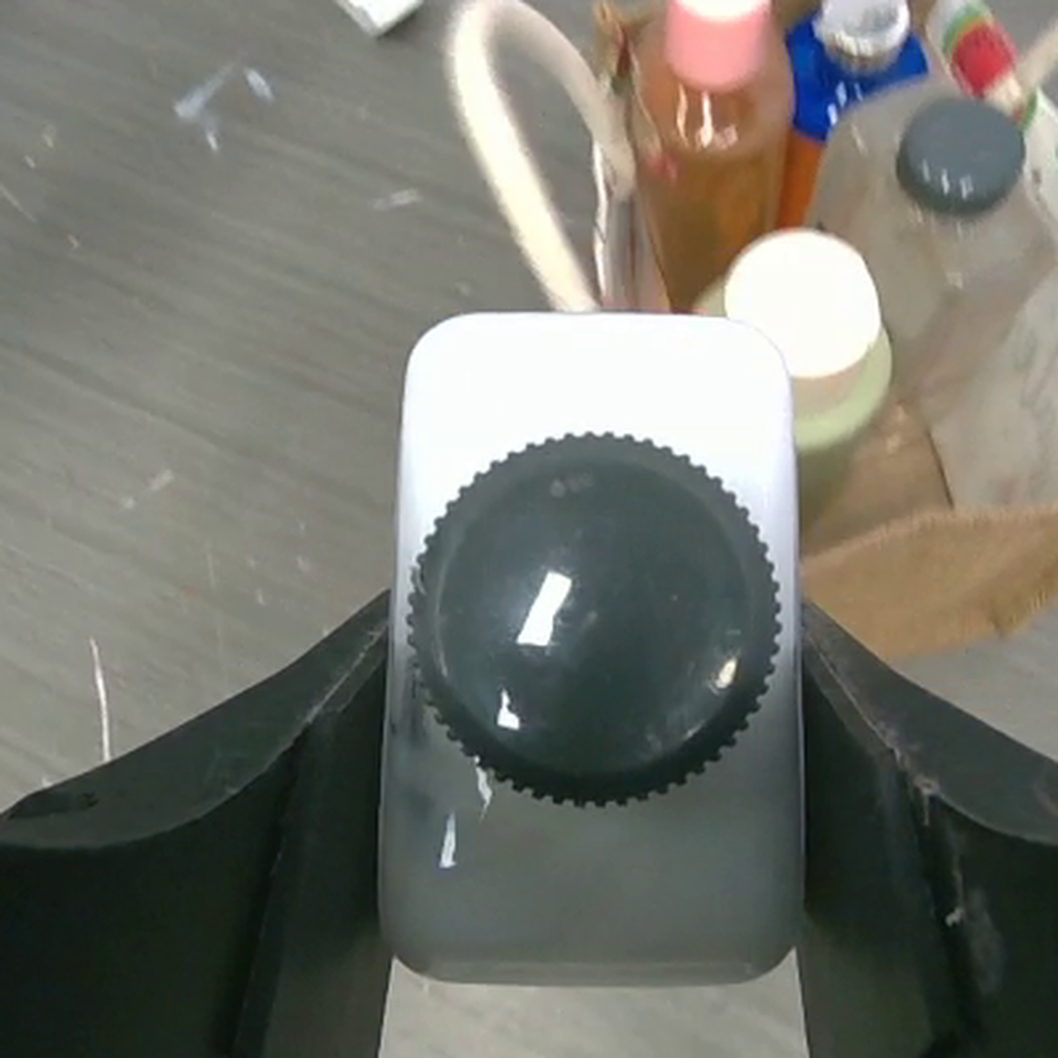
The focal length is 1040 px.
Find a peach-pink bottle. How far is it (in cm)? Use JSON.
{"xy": [715, 85], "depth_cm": 31.6}
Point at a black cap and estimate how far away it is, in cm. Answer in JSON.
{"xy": [961, 146], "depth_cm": 30.1}
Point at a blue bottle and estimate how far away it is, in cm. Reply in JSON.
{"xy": [855, 46], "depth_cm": 33.9}
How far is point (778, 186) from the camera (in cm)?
36.2
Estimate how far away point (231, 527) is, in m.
0.46
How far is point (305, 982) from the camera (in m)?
0.09
